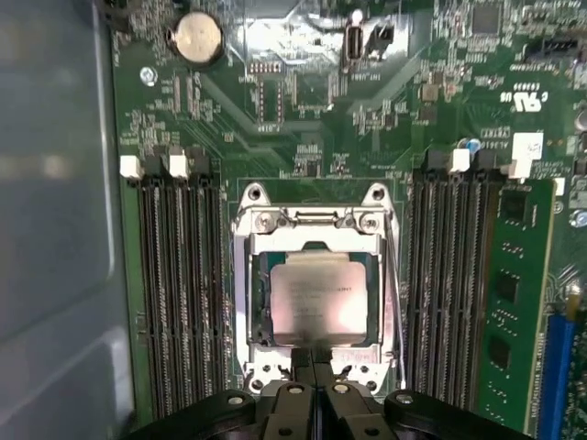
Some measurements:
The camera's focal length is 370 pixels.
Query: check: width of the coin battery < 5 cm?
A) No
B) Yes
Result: B) Yes
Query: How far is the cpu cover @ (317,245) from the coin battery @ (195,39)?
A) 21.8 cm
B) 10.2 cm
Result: B) 10.2 cm
